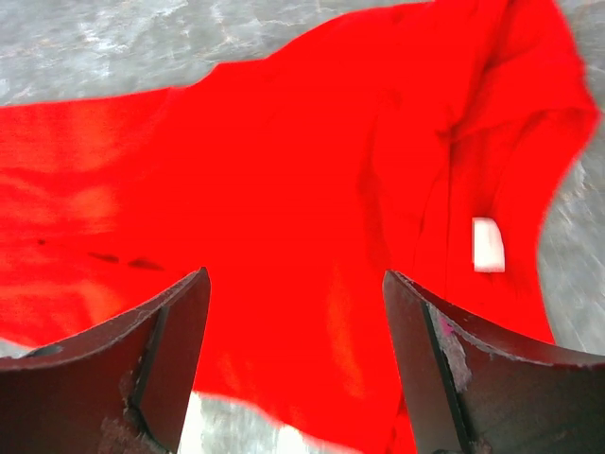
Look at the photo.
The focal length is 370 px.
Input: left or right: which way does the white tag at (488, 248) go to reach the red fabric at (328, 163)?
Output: Left
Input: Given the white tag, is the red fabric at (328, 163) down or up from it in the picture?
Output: Up
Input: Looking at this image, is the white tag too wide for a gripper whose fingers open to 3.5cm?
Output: No
